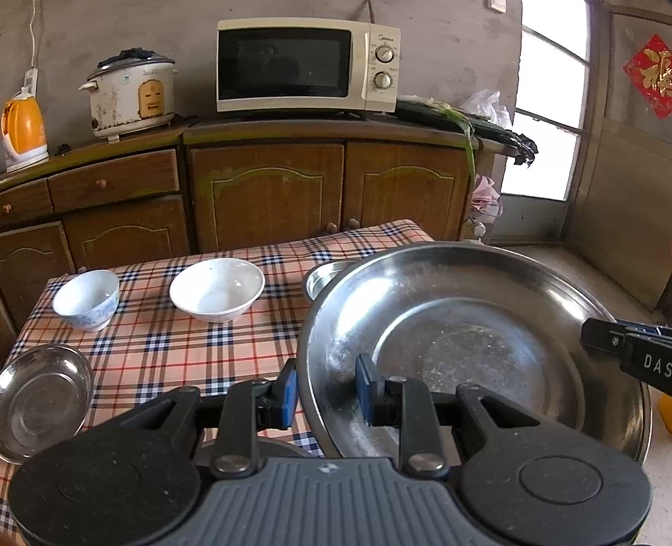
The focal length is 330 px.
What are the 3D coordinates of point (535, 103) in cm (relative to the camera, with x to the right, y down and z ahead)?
(118.5, -102.4, 149.8)

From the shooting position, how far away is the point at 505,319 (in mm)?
205

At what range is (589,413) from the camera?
14.3 cm

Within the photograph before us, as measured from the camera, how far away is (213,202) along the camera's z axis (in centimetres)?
75.9

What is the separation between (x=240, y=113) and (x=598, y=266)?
2302 millimetres

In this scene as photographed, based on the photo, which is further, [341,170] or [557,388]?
[341,170]

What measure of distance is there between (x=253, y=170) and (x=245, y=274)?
0.323 m

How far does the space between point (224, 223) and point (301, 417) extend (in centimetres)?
58.1

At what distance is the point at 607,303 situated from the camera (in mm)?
1407

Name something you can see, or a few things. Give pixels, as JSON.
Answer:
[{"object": "window", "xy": [548, 101]}]

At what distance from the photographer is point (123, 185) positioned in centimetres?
65.2

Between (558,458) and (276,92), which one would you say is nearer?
(558,458)

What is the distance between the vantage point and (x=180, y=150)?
0.675 meters

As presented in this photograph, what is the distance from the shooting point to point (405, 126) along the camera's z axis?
78.3 cm

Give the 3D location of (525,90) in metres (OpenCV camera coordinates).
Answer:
(1.086, -1.064, 1.441)

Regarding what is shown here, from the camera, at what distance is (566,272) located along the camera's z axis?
1668mm

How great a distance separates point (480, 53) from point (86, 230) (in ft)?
5.394

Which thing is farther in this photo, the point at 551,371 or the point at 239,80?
the point at 239,80
